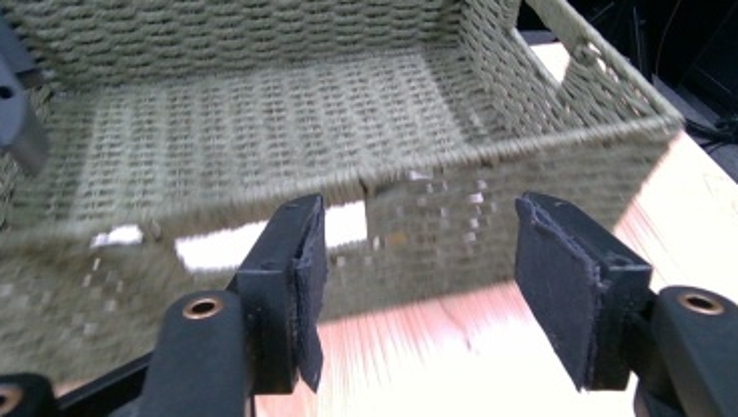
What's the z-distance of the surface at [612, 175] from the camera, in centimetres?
20.4 centimetres
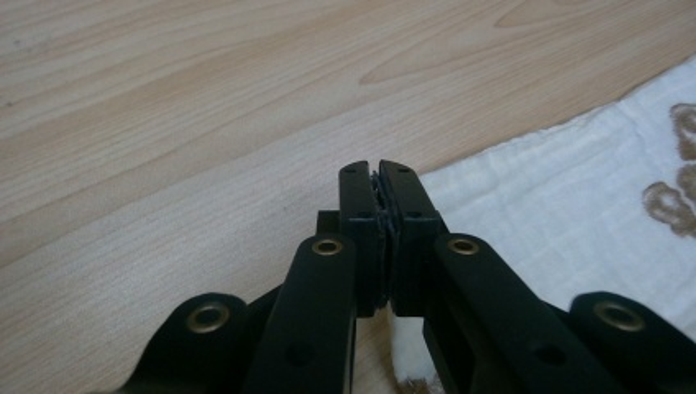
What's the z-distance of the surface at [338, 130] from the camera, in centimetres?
14.4 centimetres
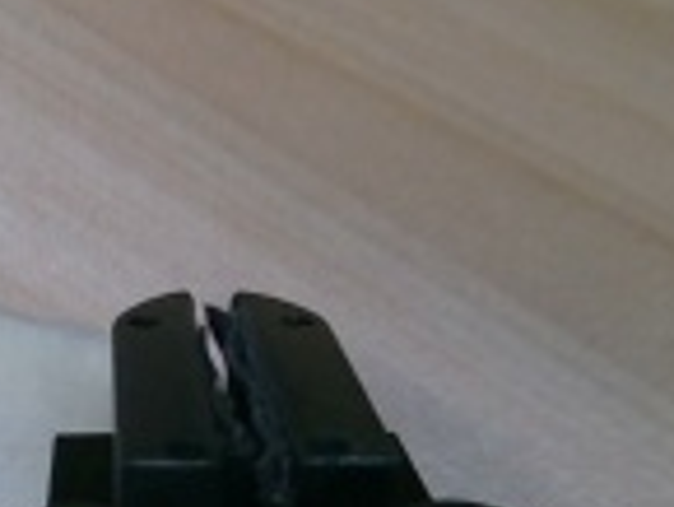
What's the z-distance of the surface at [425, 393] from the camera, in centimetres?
13.1 centimetres
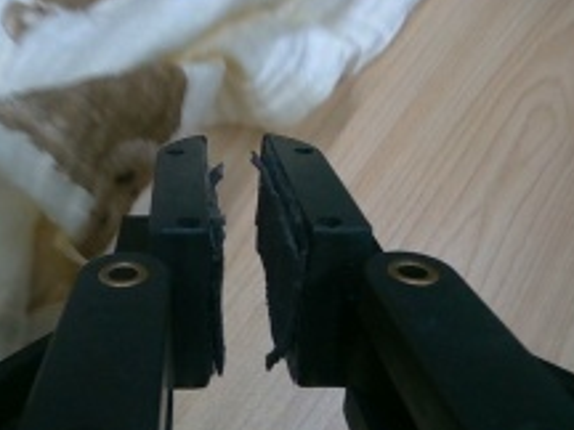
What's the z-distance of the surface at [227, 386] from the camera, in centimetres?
15.2 centimetres
